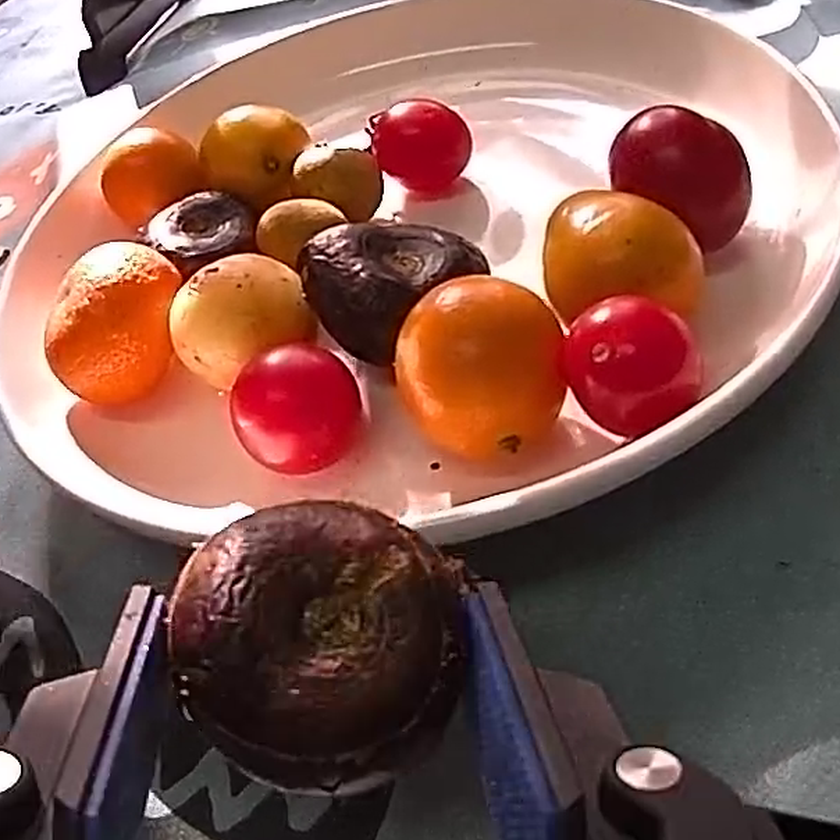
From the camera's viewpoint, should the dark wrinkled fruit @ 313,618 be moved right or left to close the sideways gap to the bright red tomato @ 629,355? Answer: Right
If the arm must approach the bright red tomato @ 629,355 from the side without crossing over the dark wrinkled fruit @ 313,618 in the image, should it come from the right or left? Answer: Right
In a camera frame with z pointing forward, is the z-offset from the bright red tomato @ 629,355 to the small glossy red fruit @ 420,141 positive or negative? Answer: Positive
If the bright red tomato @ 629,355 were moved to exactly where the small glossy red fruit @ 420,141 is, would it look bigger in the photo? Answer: No
